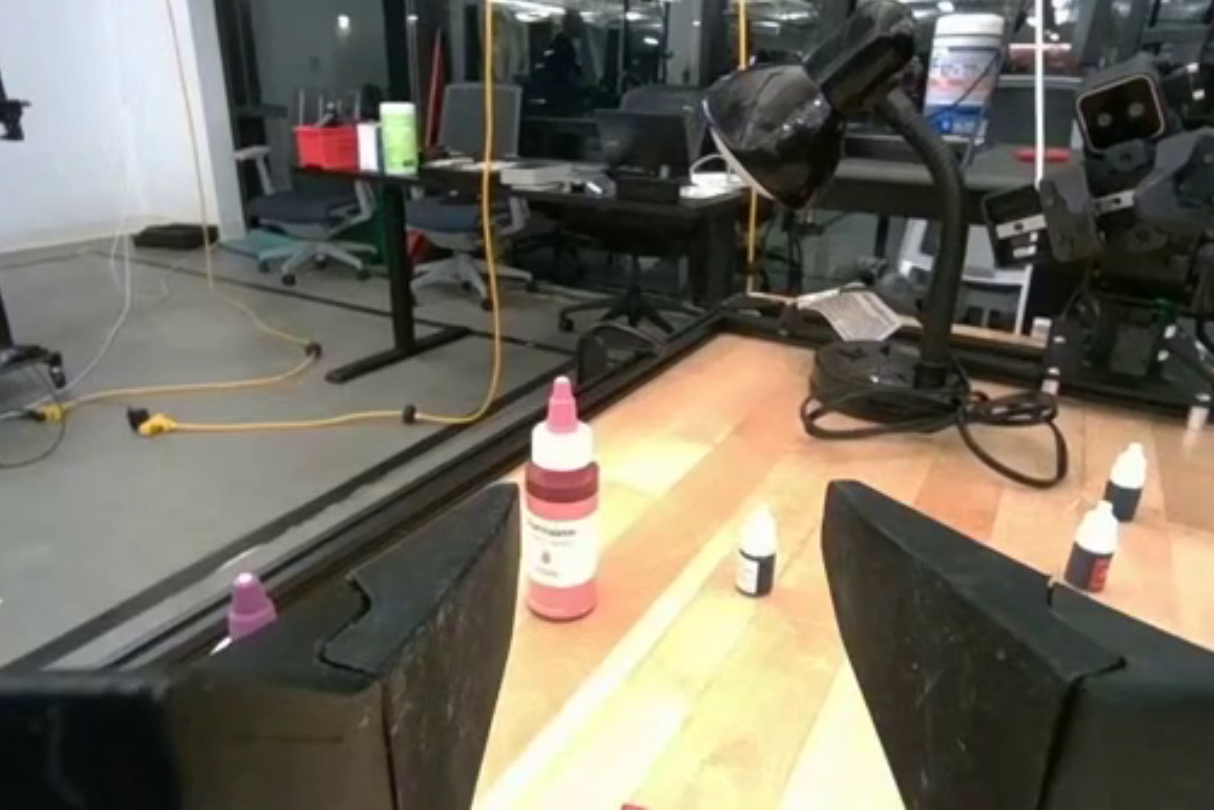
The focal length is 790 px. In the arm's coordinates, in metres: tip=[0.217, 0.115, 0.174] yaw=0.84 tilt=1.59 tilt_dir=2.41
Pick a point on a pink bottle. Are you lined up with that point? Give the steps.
Pink bottle: pixel (562, 470)
Spot straight below the gripper: below the picture
Offset right in the picture ≈ -0.029 m
Offset up in the picture ≈ 0.225 m
Picture right, in the arm's axes = (cos(yaw), sin(yaw)) = (cos(0.84), sin(0.84)) = (0.667, 0.745)
Picture up, in the arm's axes = (-sin(yaw), cos(yaw)) = (-0.745, 0.667)
Move = offset right × picture right + offset up × picture up = -0.029 × (0.667, 0.745) + 0.225 × (-0.745, 0.667) = (-0.187, 0.128) m
Goal = tip + move = (0.217, 0.115) + (-0.187, 0.128) = (0.030, 0.243) m
Distance to move = √((-0.187)² + 0.128²) = 0.227 m
Lined up (within 0.02 m)? 0.227 ≥ 0.02, so no
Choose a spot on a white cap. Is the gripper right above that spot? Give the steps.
White cap: pixel (760, 542)
Spot straight below the gripper: below the picture
Offset right in the picture ≈ 0.071 m
Offset up in the picture ≈ 0.252 m
Picture right, in the arm's axes = (cos(yaw), sin(yaw)) = (cos(0.84), sin(0.84)) = (0.667, 0.745)
Picture up, in the arm's axes = (-sin(yaw), cos(yaw)) = (-0.745, 0.667)
Move = offset right × picture right + offset up × picture up = 0.071 × (0.667, 0.745) + 0.252 × (-0.745, 0.667) = (-0.140, 0.221) m
Goal = tip + move = (0.217, 0.115) + (-0.140, 0.221) = (0.077, 0.336) m
Distance to move = √((-0.140)² + 0.221²) = 0.262 m
Lined up (within 0.02 m)? 0.262 ≥ 0.02, so no
